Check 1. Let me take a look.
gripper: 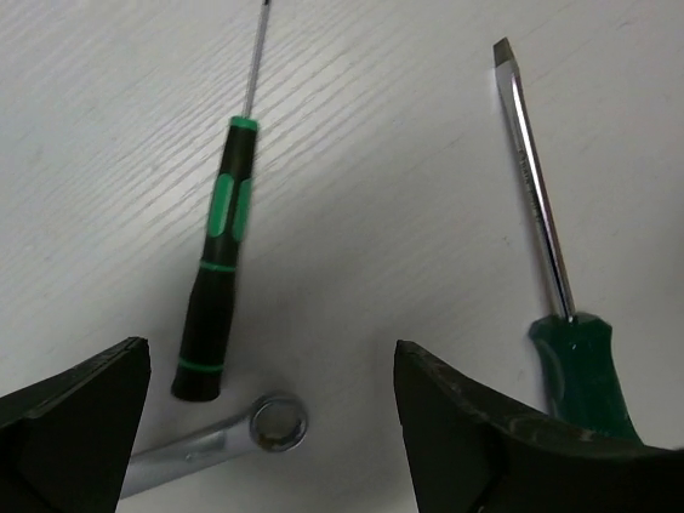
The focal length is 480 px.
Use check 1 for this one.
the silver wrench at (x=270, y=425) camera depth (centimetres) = 18
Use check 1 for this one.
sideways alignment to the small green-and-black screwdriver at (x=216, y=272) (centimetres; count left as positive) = 2
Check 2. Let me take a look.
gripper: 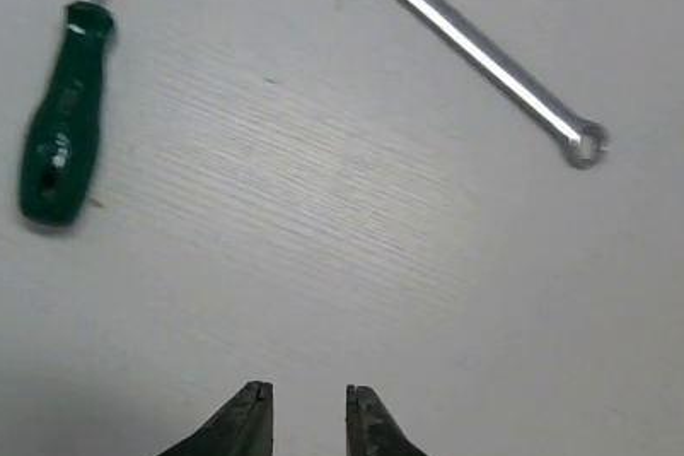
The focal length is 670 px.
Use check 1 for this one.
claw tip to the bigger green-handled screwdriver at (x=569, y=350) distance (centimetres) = 11
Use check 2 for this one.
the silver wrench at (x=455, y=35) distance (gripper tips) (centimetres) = 26
